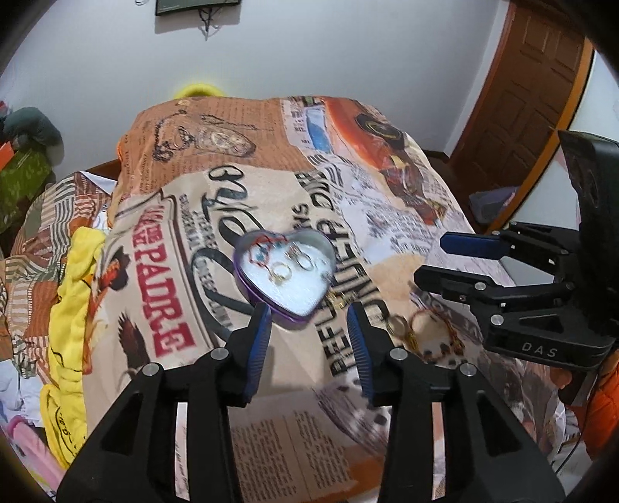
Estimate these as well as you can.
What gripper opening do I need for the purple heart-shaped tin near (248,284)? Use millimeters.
100
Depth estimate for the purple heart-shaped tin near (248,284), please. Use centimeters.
20.5
